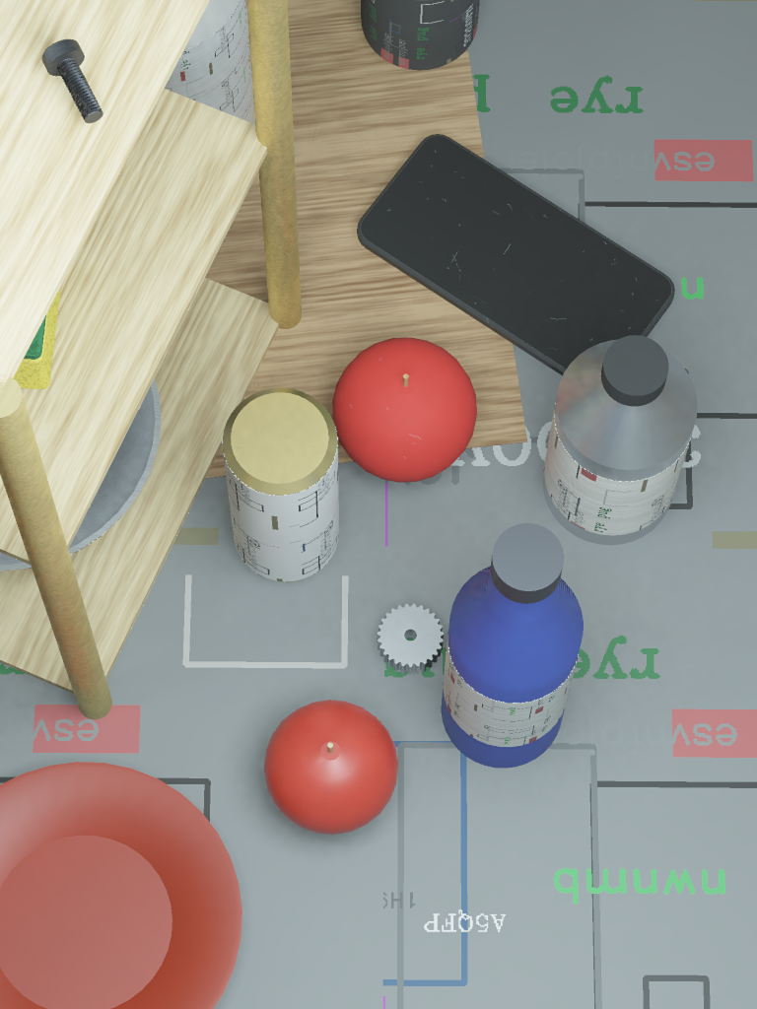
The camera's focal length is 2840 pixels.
For the bottle near (512, 651) versus the phone near (511, 255), the deeper object is the phone.
From the lens, the can near (283, 483) is about one hundred thirty centimetres away.
The distance from the camera to the point at (81, 699) is one hundred thirty-seven centimetres.
